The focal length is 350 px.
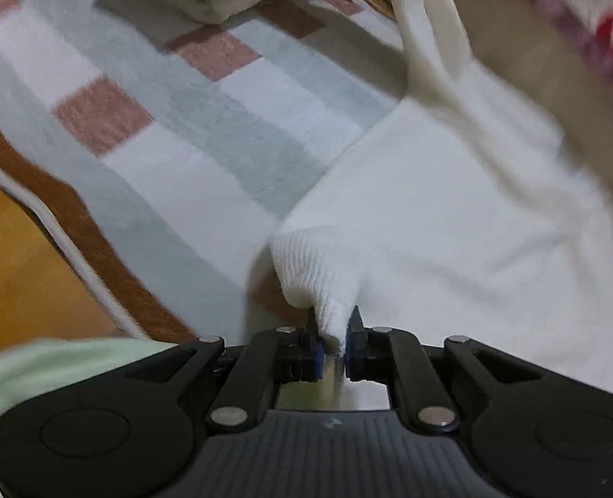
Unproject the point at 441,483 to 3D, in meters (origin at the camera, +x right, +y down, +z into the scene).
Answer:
(0.021, 0.037, 0.044)

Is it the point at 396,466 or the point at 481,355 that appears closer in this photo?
the point at 396,466

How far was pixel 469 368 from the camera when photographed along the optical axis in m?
0.078

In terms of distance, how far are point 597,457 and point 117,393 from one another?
99 millimetres

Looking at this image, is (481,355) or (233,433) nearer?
(233,433)

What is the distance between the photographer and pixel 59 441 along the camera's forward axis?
48 mm

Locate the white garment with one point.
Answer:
(445, 204)

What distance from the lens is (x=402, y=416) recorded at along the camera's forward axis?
63mm

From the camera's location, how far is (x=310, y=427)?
61 mm

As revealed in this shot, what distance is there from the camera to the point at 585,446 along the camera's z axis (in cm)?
4.2

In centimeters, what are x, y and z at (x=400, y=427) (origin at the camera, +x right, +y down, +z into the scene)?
(1.8, 3.4, 6.0)

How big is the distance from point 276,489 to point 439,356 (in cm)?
6.6

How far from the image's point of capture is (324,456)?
0.053 m

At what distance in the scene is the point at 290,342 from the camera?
111 mm

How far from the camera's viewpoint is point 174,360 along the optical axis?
0.292 ft

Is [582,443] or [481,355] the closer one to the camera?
[582,443]

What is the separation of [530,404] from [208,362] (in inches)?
3.09
